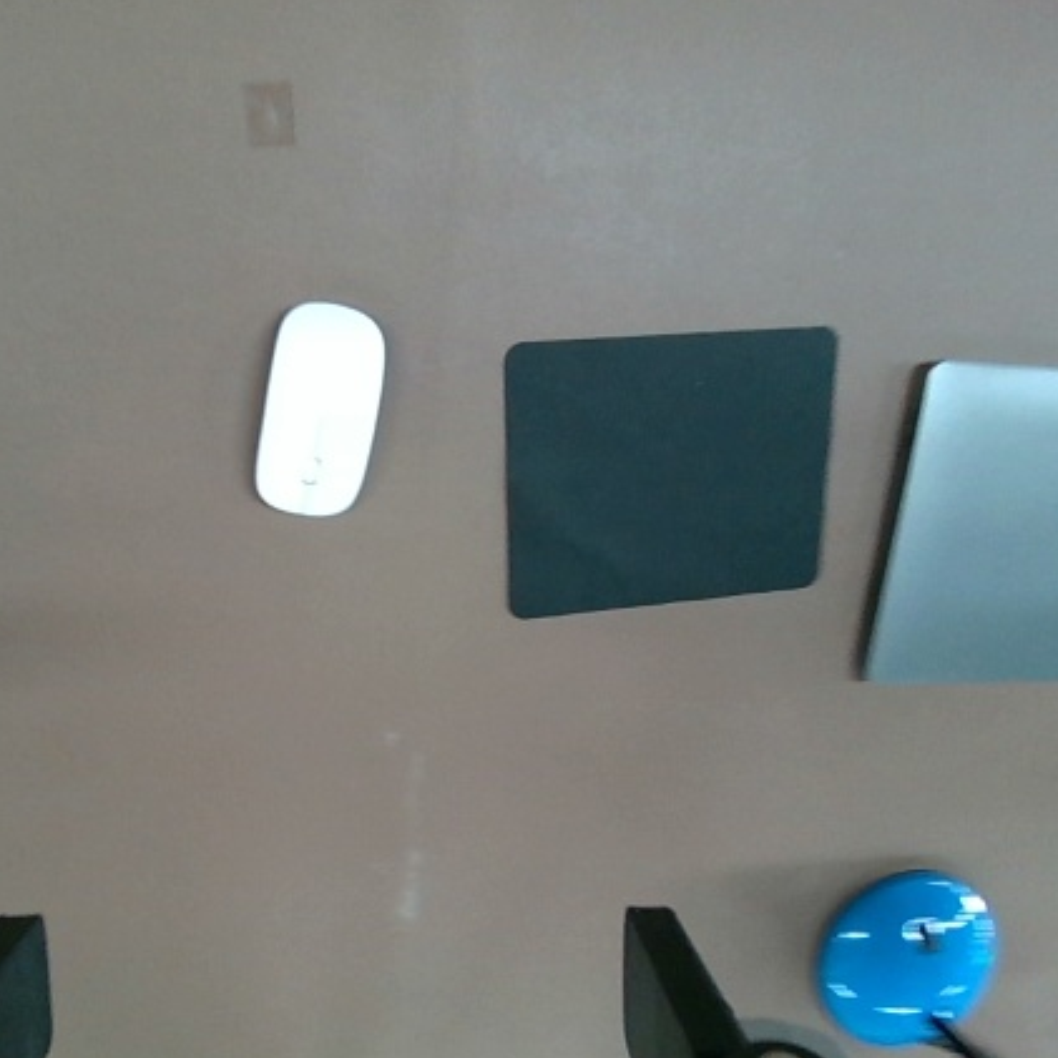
To tow the silver laptop toward the nearer side edge of the picture, do you pull it right?
a. no
b. yes
b
To guide a person at the camera from the silver laptop to the mouse, do I say go right or left?
a. left
b. right
a
One statement says the mouse is right of the image centre; another says it is left. Which should be rejected, the second or the first?
a. the first
b. the second
a
